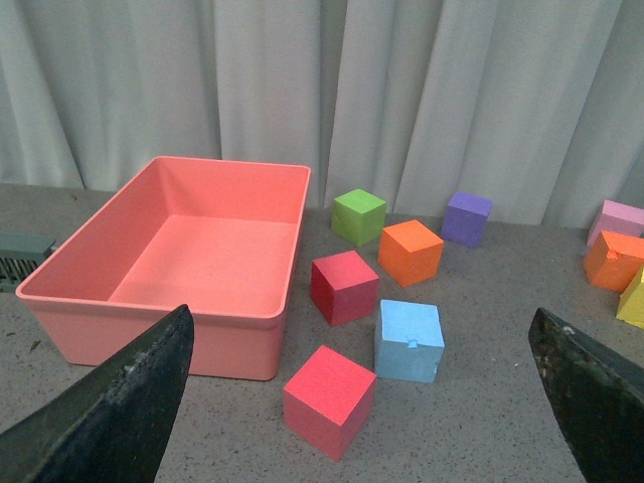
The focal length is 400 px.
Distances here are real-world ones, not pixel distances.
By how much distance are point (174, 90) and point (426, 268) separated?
47.4 cm

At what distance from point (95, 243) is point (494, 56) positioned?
59.7 centimetres

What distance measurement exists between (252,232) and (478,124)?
0.403 meters

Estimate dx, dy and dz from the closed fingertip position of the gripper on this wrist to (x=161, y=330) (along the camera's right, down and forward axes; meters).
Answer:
(-0.045, -0.001, -0.016)

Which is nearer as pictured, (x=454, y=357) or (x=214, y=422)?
(x=214, y=422)

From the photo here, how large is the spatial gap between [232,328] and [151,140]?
1.535 ft

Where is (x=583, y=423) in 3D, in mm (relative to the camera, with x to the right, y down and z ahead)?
(54, 36, 82)

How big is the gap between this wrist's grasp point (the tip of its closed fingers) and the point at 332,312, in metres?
0.370

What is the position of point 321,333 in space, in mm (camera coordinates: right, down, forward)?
(0, 101, 472)

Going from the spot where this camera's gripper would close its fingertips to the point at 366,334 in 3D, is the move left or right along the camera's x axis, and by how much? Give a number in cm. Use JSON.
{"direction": "right", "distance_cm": 4.3}

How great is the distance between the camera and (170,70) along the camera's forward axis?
0.616 meters

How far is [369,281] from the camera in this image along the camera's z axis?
18.28 inches

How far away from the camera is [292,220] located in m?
0.671

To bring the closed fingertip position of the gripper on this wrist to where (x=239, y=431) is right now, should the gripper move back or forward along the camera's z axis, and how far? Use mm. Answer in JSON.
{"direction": "forward", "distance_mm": 263}

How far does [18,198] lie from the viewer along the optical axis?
0.716 meters

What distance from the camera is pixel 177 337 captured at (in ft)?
0.288

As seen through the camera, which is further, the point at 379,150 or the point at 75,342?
the point at 379,150

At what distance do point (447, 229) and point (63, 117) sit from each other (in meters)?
0.685

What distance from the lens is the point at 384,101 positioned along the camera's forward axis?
629 mm

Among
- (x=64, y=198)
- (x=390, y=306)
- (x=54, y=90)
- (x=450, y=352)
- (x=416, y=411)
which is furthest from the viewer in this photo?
(x=64, y=198)

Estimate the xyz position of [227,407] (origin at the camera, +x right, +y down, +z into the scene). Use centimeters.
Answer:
(-9.0, 15.4, 38.5)

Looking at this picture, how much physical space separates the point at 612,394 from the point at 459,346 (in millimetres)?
418

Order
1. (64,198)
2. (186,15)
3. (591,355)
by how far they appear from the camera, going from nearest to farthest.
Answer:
(591,355) → (186,15) → (64,198)

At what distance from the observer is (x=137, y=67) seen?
2.083ft

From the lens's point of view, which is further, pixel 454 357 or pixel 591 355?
pixel 454 357

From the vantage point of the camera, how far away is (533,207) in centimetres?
69.7

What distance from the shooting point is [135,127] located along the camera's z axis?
697mm
